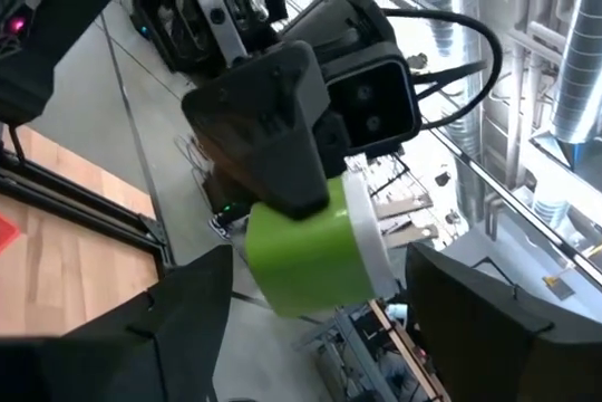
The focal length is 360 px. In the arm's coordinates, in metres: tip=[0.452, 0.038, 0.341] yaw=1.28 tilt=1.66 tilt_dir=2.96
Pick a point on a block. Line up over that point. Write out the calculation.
Block: at (308, 252)
Going straight down, the gripper lands at: (295, 282)
Error right in the picture ≈ -0.007 m (measured parallel to the ground, though from here the point appears right of the landing spot)
Error up in the picture ≈ -0.007 m (measured parallel to the ground, though from here the point appears above the landing spot)
Picture right, in the arm's axes = (cos(yaw), sin(yaw)) = (cos(1.28), sin(1.28)) = (0.287, 0.958)
Picture up, in the arm's axes = (-sin(yaw), cos(yaw)) = (-0.958, 0.287)
Move = error right · picture right + error up · picture up = -0.007 · (0.287, 0.958) + (-0.007) · (-0.958, 0.287) = (0.005, -0.009) m
Target = tip + move = (0.452, 0.038) + (0.005, -0.009) = (0.457, 0.029) m
Length of the move = √(0.005² + (-0.009)²) = 0.010 m
Lined up already (within 0.02 m)? 0.010 < 0.02, so yes
